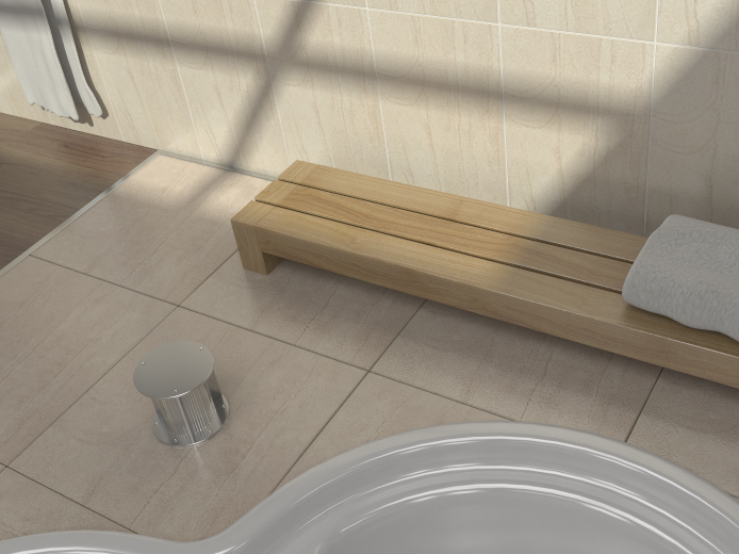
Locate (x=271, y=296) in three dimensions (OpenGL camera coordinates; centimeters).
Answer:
(-22, -4, -207)

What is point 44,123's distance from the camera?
287 cm

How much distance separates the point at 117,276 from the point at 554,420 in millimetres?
1082

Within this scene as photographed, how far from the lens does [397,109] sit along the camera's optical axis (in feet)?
6.85

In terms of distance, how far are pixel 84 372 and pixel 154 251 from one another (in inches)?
16.1

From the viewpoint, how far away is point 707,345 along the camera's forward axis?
159 centimetres

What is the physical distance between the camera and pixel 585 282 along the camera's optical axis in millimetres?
1759

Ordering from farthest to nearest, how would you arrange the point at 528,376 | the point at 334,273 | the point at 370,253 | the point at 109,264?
the point at 109,264 > the point at 334,273 > the point at 370,253 > the point at 528,376

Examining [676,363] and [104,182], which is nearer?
[676,363]

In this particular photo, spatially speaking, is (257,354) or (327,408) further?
(257,354)

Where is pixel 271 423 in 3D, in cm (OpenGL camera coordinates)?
(-18, -27, -177)

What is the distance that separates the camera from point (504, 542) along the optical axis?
174 centimetres

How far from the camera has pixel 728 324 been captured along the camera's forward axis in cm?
155

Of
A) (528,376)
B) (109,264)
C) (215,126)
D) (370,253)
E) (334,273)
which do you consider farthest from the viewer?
(215,126)

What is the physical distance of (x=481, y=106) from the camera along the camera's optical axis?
1.96m

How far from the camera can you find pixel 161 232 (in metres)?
2.32

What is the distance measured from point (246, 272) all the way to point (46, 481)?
0.65 meters

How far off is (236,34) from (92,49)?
0.54 m

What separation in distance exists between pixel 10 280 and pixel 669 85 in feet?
5.05

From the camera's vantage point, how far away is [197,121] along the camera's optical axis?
8.15 ft

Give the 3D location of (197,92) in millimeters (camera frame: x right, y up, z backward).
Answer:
(-441, 474, -2411)

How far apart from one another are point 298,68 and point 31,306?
0.82 metres

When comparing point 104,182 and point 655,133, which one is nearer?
point 655,133
